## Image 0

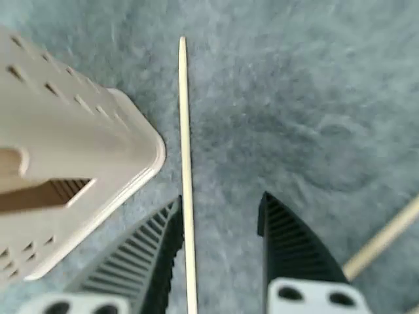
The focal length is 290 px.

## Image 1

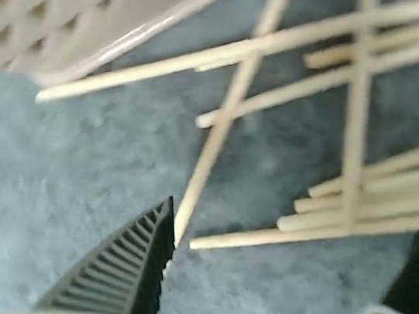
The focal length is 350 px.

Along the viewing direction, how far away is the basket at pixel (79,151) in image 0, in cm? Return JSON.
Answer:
{"answer_cm": 12.6}
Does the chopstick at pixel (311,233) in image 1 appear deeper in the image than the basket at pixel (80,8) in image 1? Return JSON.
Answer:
{"answer": true}
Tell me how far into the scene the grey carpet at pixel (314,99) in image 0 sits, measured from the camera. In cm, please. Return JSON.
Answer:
{"answer_cm": 17.5}
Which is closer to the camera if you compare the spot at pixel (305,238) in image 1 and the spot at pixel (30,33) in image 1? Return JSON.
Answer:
{"answer": "spot at pixel (30,33) in image 1"}
